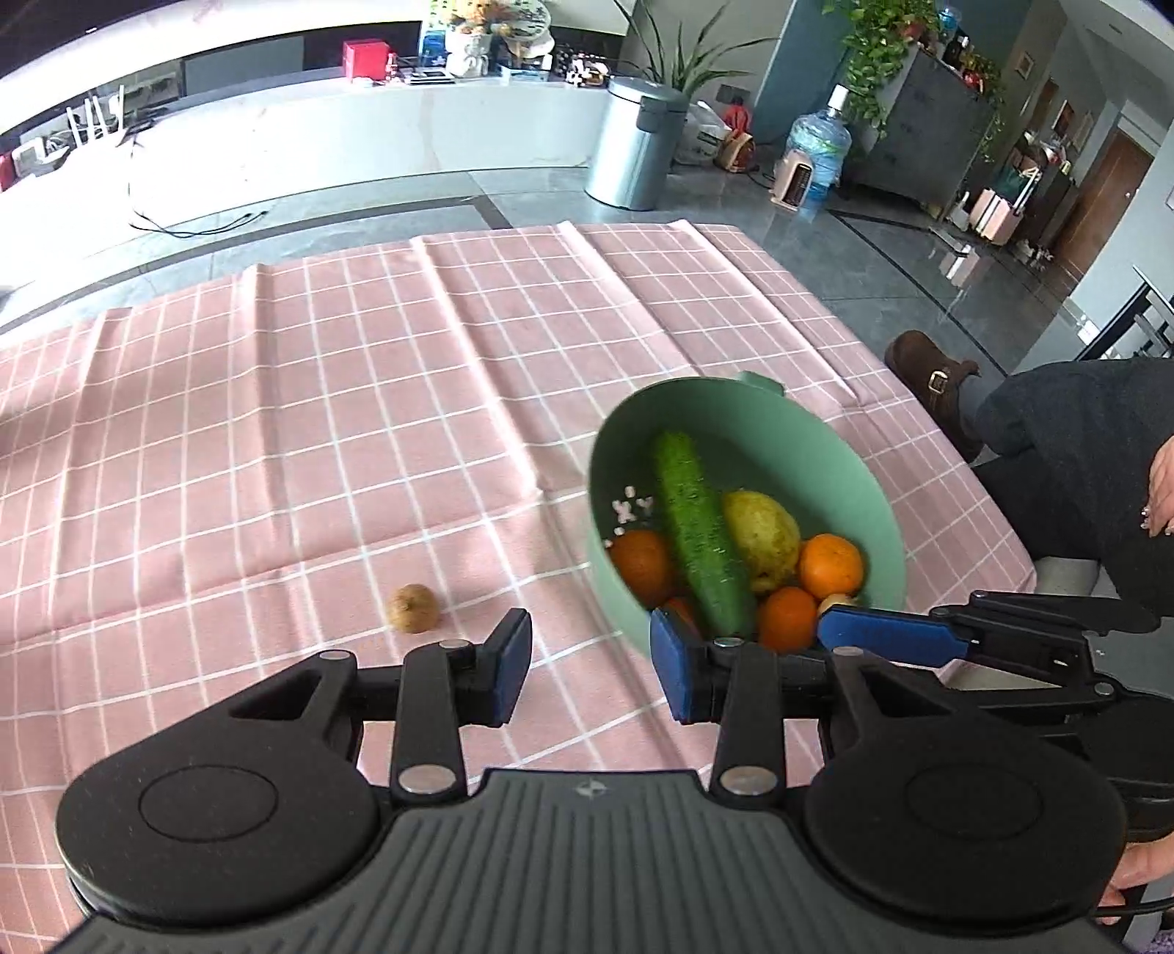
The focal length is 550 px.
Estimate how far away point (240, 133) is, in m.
1.024
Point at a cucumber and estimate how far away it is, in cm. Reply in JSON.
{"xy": [690, 508], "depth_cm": 28.5}
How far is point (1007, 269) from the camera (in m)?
2.792
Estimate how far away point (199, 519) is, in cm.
28.2
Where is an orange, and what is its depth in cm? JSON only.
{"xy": [829, 561], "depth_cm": 29.7}
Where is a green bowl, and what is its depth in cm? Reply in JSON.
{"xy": [756, 439], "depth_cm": 35.7}
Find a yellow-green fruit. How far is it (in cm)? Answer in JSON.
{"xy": [764, 531], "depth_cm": 29.6}
